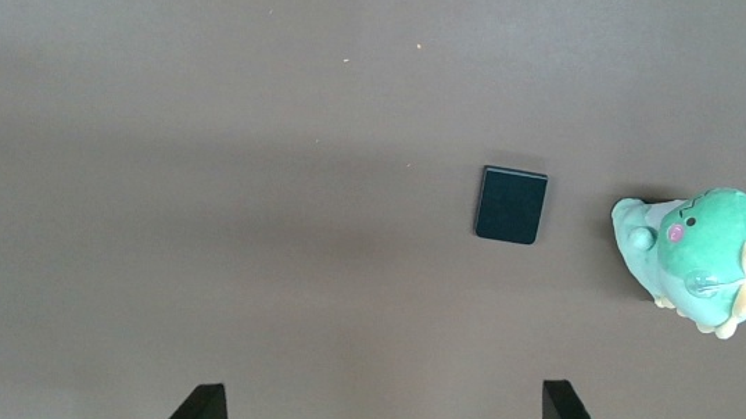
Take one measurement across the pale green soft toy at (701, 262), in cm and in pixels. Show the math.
Physical size ≈ 12.3 cm
Endpoints: (694, 198), (709, 332)
Size in pixels = √((709 - 694)² + (332 - 198)²) = 135 px
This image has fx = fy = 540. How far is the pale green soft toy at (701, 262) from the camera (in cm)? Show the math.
Distance = focal length × physical size / size in pixels = 540 × 12.3 / 135 = 49.2 cm
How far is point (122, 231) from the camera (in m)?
0.66
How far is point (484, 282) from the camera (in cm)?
65.0
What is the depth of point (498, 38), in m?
0.59
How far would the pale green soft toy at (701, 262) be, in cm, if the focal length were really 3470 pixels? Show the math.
Distance = focal length × physical size / size in pixels = 3470 × 12.3 / 135 = 316.2 cm
